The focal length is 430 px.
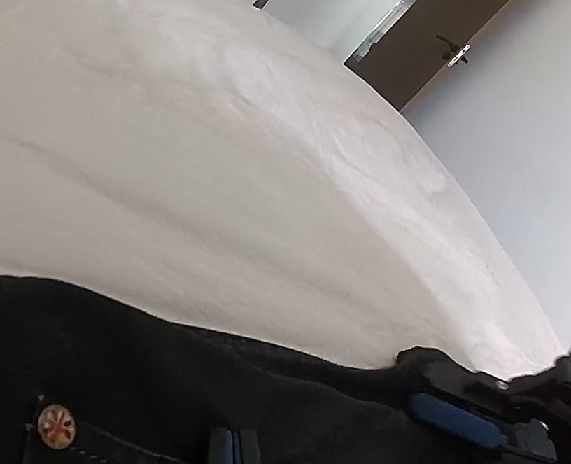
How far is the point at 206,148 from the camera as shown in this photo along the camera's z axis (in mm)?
297

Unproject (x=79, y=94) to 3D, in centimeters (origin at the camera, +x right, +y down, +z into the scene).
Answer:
(-13.0, -9.7, 25.3)

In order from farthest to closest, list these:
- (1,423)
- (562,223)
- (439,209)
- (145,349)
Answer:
(562,223), (439,209), (145,349), (1,423)

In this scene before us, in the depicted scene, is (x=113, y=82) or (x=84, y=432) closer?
(x=84, y=432)

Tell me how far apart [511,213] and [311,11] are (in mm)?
2426

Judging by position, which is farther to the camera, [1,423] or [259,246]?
[259,246]

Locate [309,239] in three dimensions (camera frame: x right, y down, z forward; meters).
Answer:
(0.016, 0.005, 0.290)

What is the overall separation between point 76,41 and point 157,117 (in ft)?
0.406

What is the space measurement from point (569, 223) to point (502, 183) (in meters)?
0.420

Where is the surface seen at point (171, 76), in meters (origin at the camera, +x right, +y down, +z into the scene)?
(-0.097, -0.145, 0.366)

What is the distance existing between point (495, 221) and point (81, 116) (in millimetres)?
1904

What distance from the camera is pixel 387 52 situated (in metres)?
2.795

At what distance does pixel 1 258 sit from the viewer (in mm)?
135

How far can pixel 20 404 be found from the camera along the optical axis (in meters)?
0.095

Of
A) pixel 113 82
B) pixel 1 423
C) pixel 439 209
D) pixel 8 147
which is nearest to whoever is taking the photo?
pixel 1 423

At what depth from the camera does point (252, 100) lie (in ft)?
1.349

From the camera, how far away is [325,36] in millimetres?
3488

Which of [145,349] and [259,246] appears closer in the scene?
[145,349]

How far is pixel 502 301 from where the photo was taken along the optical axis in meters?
0.564

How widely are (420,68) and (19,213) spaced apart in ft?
8.631

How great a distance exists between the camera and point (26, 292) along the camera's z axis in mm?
113

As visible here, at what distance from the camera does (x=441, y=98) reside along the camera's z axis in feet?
7.742

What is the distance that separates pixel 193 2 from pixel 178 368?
2.627 ft
